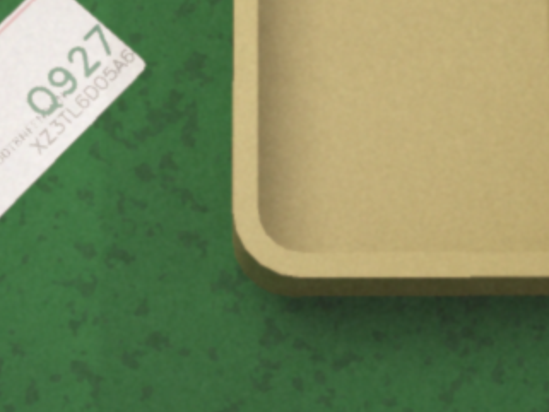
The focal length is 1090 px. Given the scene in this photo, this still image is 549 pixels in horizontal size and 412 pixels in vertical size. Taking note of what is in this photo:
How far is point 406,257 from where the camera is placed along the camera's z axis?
1.175 ft

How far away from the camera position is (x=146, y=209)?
16.72 inches

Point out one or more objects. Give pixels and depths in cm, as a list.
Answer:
- bin (478,14): 44.1 cm
- card (19,100): 42.9 cm

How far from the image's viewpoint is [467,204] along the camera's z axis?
16.81 inches

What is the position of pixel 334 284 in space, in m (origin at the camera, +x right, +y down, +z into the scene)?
(0.021, 0.027, 0.380)

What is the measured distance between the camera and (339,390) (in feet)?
1.364

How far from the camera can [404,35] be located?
1.438 ft

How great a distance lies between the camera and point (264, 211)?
0.423 m

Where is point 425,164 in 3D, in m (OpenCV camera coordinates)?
(0.060, -0.016, 0.429)

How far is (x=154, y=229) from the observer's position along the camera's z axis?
0.423m

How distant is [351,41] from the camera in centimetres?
43.7
